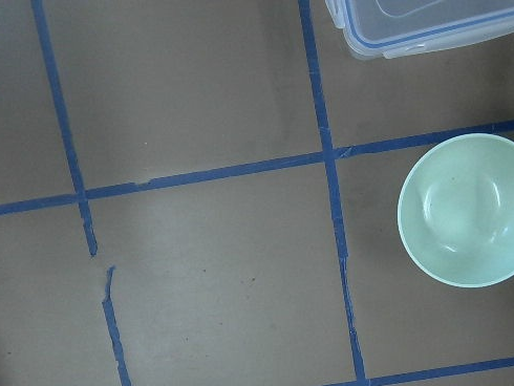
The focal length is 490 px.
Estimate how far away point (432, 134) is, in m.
0.471
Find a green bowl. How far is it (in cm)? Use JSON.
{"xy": [475, 198], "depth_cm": 47.6}
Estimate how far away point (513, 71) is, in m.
0.460
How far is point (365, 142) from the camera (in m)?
0.472
